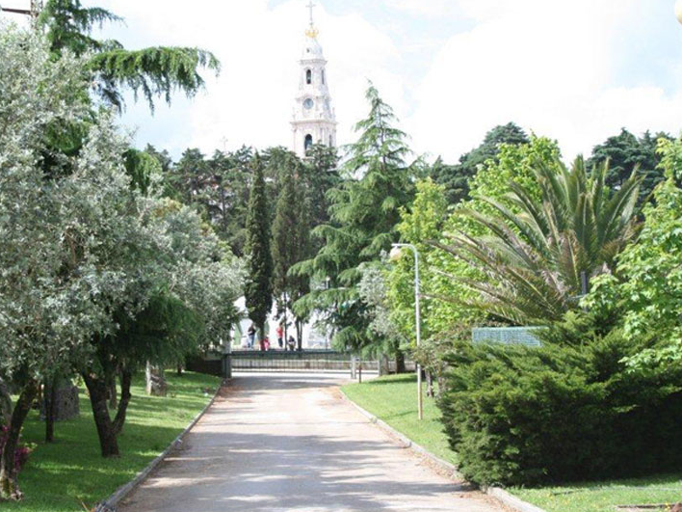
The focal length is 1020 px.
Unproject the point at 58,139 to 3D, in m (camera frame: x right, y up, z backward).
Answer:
(-4.66, 1.92, -16.77)

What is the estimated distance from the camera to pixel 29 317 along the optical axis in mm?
12728

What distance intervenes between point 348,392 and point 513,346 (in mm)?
27037

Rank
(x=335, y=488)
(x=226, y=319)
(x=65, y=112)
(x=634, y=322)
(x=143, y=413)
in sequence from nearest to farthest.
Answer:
(x=634, y=322) → (x=65, y=112) → (x=335, y=488) → (x=143, y=413) → (x=226, y=319)

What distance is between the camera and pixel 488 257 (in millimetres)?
19145

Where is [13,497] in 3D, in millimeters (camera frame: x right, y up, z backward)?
(-4662, -3423, -14414)

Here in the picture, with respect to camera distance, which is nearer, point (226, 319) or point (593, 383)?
point (593, 383)

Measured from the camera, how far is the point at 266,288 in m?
74.4

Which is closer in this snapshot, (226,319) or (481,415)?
(481,415)

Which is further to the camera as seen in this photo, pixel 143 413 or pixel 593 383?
pixel 143 413

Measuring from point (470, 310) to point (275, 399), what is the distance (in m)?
18.3

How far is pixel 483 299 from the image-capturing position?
20.4 m

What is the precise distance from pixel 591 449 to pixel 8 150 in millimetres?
9524

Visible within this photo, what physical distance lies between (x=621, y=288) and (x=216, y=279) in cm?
3625

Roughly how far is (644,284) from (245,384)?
44817 mm

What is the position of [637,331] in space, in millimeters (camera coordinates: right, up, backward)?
(3416, -867, -11801)

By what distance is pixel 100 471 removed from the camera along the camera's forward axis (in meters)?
18.0

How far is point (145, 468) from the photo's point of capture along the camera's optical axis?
750 inches

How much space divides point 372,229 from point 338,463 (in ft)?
104

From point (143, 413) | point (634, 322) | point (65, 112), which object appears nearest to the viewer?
point (634, 322)

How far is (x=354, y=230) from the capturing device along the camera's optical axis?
5199 centimetres

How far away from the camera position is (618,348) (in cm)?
1531

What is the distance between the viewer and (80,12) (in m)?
24.0
